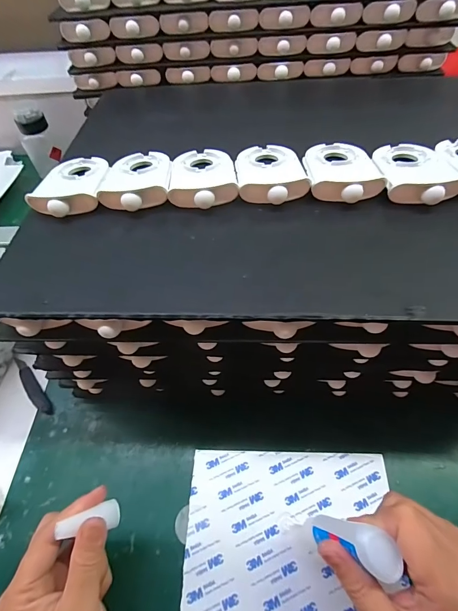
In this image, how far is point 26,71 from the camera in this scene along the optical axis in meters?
0.576

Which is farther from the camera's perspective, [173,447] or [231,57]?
[231,57]

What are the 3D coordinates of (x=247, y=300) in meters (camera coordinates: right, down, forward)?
(0.013, -0.004, 0.221)

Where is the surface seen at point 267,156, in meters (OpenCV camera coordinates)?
(0.035, -0.137, 0.306)

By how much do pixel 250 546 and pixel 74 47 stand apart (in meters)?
0.564

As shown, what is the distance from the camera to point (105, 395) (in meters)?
0.357

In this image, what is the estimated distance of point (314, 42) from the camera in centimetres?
39.7

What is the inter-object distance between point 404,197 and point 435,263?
62 mm

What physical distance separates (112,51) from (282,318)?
41.7 cm

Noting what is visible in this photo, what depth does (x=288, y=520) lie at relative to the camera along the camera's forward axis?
0.284 meters

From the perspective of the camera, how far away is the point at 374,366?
1.088 feet

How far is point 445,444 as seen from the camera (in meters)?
0.314

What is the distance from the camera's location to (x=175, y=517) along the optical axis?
28.8cm

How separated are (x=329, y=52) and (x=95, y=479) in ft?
1.748

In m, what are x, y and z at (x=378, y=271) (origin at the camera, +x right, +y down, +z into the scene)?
(0.105, -0.024, 0.234)

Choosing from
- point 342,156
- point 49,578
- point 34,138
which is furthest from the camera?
point 34,138

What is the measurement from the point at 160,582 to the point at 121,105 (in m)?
0.501

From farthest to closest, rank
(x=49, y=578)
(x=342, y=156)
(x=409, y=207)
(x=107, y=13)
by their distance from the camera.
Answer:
1. (x=107, y=13)
2. (x=342, y=156)
3. (x=409, y=207)
4. (x=49, y=578)

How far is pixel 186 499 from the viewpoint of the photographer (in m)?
0.296

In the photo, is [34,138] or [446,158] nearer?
[446,158]

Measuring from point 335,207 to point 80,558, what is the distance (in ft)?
1.005

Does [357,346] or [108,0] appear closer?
[357,346]

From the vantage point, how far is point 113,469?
312 millimetres
